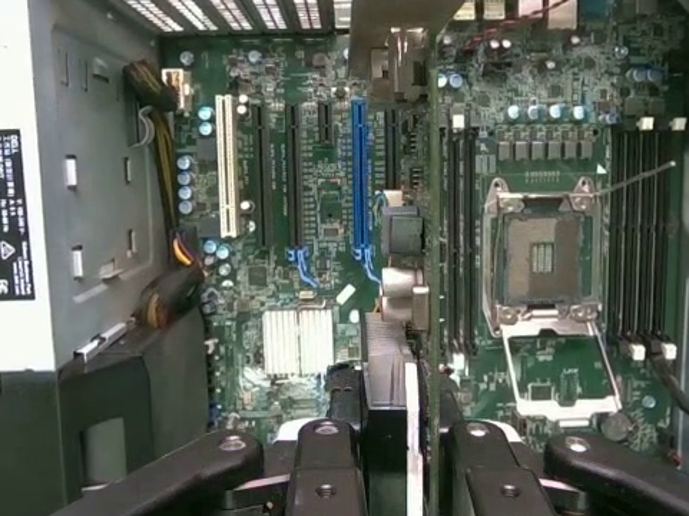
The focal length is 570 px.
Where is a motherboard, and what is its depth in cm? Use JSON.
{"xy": [307, 179], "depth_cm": 35.4}
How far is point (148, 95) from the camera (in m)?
0.283
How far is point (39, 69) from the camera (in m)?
0.211
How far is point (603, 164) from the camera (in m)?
0.357
